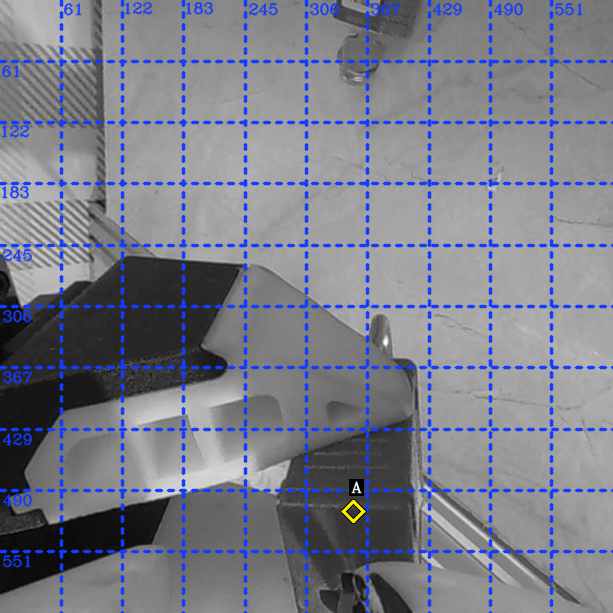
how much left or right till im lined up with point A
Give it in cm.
1.2 right
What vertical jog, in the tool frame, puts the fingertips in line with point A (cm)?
1.4 up
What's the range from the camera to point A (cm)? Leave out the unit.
8.5
